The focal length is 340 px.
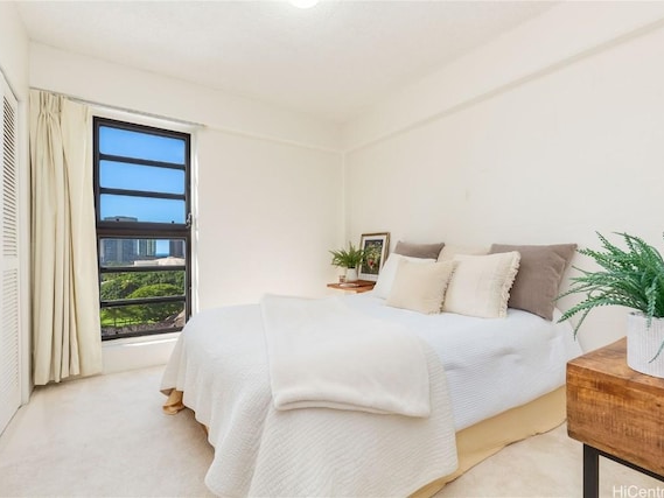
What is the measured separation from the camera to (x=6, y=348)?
77.7 inches

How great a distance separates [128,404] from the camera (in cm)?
224

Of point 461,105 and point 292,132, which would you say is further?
point 292,132

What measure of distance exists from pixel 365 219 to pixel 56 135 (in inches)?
110

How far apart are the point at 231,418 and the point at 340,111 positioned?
11.0 ft

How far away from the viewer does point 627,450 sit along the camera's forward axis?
0.89 m

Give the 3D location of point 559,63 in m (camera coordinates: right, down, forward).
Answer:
(1.44, -1.17, 2.14)

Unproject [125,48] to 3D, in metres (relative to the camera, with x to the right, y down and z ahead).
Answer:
(-1.56, -1.52, 2.59)

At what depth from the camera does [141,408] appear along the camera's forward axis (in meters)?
2.17

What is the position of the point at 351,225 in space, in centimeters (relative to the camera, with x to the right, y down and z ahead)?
(24, -28, 406)

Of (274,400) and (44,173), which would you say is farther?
(44,173)

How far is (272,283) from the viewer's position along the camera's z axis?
361 centimetres

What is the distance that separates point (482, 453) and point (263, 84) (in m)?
3.22

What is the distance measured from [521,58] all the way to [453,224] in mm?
1248

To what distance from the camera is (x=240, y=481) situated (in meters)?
1.11

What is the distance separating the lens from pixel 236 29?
236cm

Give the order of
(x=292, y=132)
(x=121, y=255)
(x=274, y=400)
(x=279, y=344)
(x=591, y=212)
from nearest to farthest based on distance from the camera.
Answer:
(x=274, y=400), (x=279, y=344), (x=591, y=212), (x=121, y=255), (x=292, y=132)

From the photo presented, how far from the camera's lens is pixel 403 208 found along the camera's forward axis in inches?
133

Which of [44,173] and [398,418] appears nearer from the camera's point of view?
[398,418]

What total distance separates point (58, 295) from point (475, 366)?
2.83 metres

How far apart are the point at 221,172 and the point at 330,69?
4.55ft

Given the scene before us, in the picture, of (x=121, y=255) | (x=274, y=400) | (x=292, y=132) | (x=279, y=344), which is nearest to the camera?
(x=274, y=400)

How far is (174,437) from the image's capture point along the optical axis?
72.0 inches
